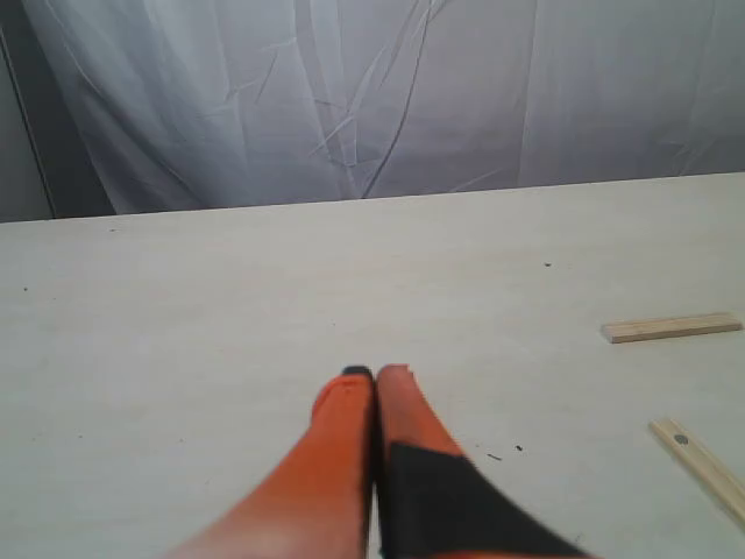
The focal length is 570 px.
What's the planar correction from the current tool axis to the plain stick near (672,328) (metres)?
Go 0.235 m to the right and 0.143 m down.

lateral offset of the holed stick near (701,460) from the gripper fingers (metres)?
Close to 0.195 m to the right.

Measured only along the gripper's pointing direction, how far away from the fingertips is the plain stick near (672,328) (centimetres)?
30.4 cm in the pointing direction.

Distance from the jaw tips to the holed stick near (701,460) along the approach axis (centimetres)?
17.8 cm from the fingertips.

